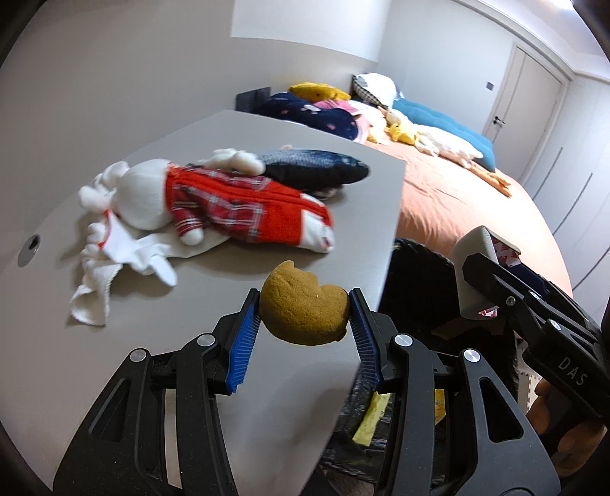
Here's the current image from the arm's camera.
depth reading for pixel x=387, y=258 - 27.2 centimetres
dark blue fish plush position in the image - x=317, y=168
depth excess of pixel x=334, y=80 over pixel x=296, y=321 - 110.0 centimetres
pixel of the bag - x=416, y=282
